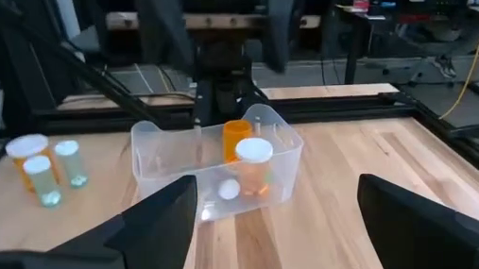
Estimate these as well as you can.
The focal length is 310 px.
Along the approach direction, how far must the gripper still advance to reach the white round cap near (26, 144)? 261 millimetres ahead.
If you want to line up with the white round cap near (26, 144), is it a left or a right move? For the white round cap near (26, 144), it's left.
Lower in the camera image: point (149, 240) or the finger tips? Point (149, 240) is lower in the camera image.
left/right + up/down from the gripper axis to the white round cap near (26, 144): Move the gripper 300 millimetres left and 93 millimetres down.
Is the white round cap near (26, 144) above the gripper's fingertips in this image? Yes.
